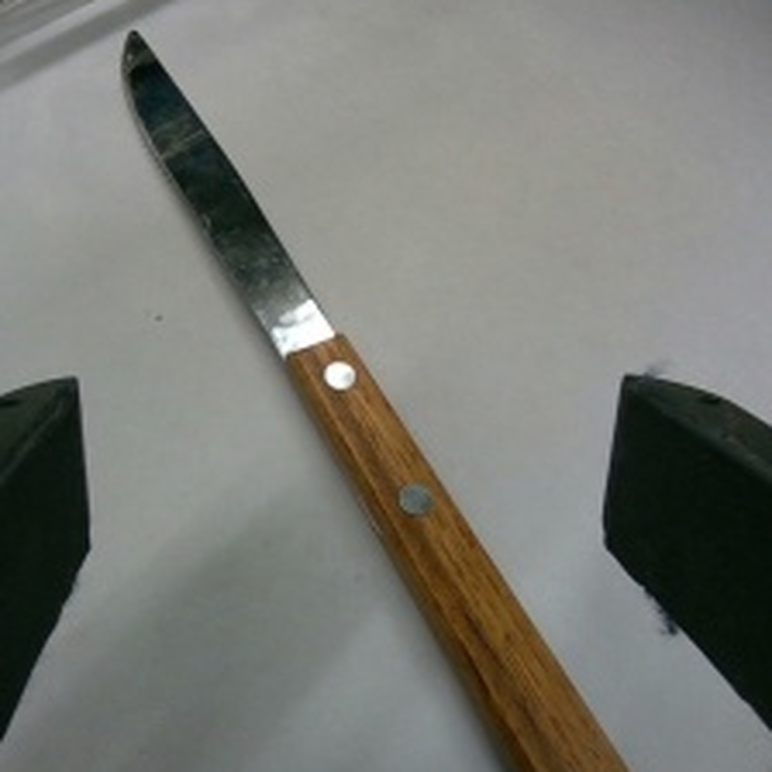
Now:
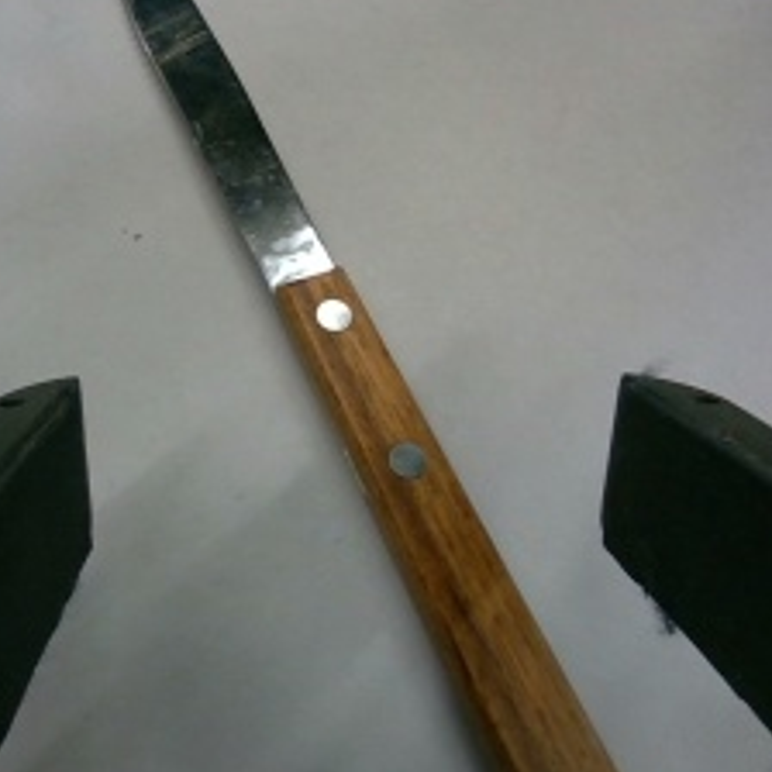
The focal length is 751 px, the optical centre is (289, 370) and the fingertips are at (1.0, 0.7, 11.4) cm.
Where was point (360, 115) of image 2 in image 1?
[348, 201]
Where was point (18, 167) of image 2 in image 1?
[49, 261]
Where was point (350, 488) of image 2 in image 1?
[364, 526]
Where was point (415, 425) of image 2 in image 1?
[419, 468]
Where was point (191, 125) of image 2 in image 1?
[200, 218]
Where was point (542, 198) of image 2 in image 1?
[515, 264]
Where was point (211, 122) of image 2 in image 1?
[219, 214]
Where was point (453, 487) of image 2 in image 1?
[457, 521]
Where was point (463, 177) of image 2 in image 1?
[443, 249]
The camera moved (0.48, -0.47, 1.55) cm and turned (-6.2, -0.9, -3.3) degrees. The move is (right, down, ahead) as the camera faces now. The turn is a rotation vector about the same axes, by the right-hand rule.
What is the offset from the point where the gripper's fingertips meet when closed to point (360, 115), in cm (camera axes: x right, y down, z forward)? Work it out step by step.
Match in image 1: (348, 201)
Lens distortion: small, but the point shifts too little to triangulate reliably
Depth by eye ~ 15.9 cm
Right of the camera = (x - centre x) * depth / focal length = (360 - 289) * 15.9 / 751 = 1.5 cm
Down from the camera = (y - centre y) * depth / focal length = (115 - 370) * 15.9 / 751 = -5.4 cm
From the fingertips = (right, down, depth) - fingertips = (1.5, -5.4, 15.9) - (1.0, 0.7, 11.4) = (0.5, -6.1, 4.5) cm
Between the fingers? no
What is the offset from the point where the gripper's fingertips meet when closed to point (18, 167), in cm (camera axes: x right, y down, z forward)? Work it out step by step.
Match in image 1: (49, 261)
Lens distortion: small
With the camera's turn undone = (49, 261) rotated by (6.2, 0.9, 3.3) degrees = (66, 163)
Disparity in x = 66 - 18 = 48 px
Pixels from centre = 66 - 289 = -223 px
Depth = (focal length * move right - pixels from centre * move ahead) / disparity = (751 * 0.48 - (-223) * 1.55) / 48 = (360.48 - (-345.65)) / 48 = 706.13 / 48 = 14.7 cm
Right of the camera = (x - centre x) * depth / focal length = (18 - 289) * 14.7 / 751 = -5.3 cm
Down from the camera = (y - centre y) * depth / focal length = (167 - 370) * 14.7 / 751 = -4.0 cm
From the fingertips = (right, down, depth) - fingertips = (-5.3, -4.0, 14.7) - (1.0, 0.7, 11.4) = (-6.3, -4.7, 3.3) cm
Between the fingers? no
